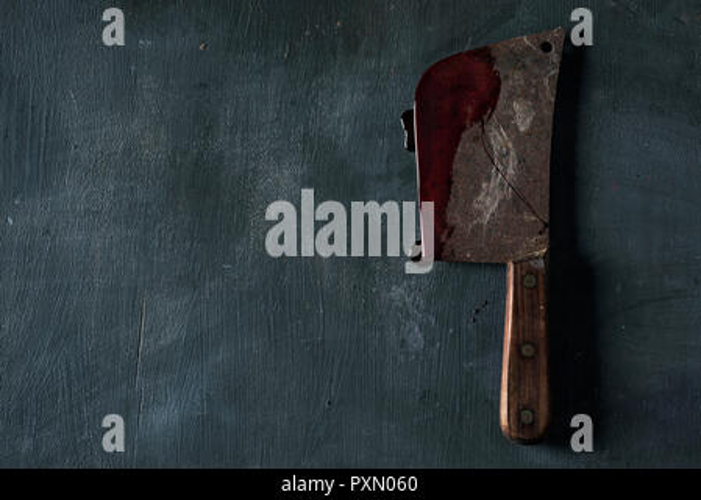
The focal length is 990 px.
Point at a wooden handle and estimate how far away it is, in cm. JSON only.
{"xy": [525, 353], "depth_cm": 73.0}
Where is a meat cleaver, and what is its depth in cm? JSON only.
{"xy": [497, 194], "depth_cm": 74.2}
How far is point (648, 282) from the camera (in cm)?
76.3
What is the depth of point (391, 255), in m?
0.768
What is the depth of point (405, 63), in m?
0.769
